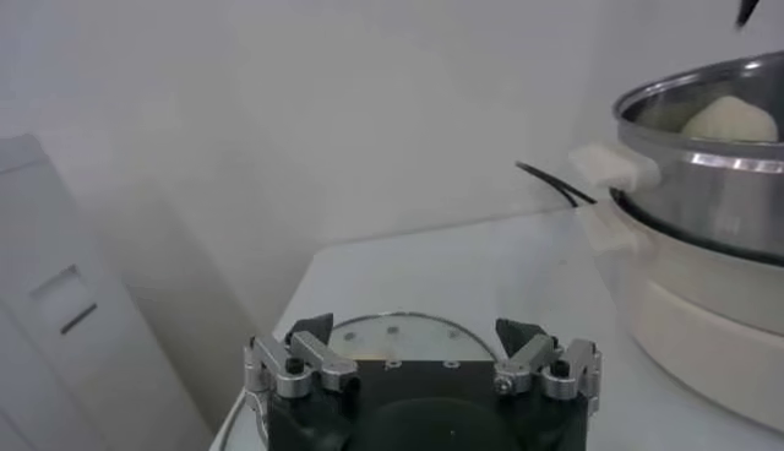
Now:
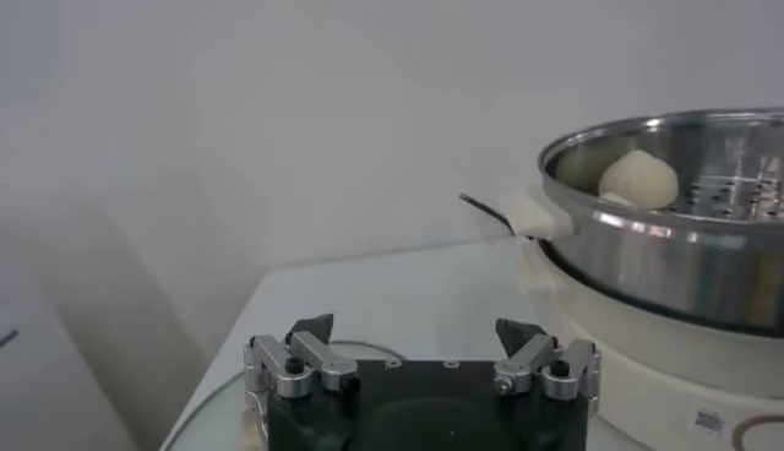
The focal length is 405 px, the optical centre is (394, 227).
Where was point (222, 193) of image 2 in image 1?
[275, 170]
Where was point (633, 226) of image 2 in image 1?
[736, 163]
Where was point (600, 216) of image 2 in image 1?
[694, 157]
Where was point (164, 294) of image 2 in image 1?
[223, 272]
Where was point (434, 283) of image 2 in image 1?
[490, 256]
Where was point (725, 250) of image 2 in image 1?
out of view
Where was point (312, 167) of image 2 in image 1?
[363, 141]
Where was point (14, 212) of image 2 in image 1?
[88, 195]
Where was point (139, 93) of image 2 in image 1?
[195, 75]
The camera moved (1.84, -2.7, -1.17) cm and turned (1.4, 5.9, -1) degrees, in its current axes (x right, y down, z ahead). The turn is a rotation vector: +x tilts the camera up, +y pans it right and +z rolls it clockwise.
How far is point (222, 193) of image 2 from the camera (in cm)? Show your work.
In image 1: (275, 170)
Lens distortion: small
Without the rotation = (275, 170) rotated by (-1.4, -5.9, 1) degrees = (230, 176)
Shift in y = 176 − 193 = -17 px
Pixels from centre = 176 − 227 = -51 px
Depth = (focal length × move down − pixels from centre × move ahead) ÷ shift = (405 × (-2.7) − (-51) × (-1.17)) ÷ (-17) = (-1093.5 − 59.67) ÷ (-17) = -1153.17 ÷ (-17) = 67.8 cm
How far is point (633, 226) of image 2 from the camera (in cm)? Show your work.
In image 1: (736, 163)
Lens distortion: small
Without the rotation = (736, 163) rotated by (-1.4, -5.9, 1) degrees = (670, 183)
Shift in y = 183 − 226 = -43 px
Pixels from centre = 183 − 227 = -44 px
Depth = (focal length × move down − pixels from centre × move ahead) ÷ shift = (405 × (-2.7) − (-44) × (-1.17)) ÷ (-43) = (-1093.5 − 51.48) ÷ (-43) = -1144.98 ÷ (-43) = 26.6 cm
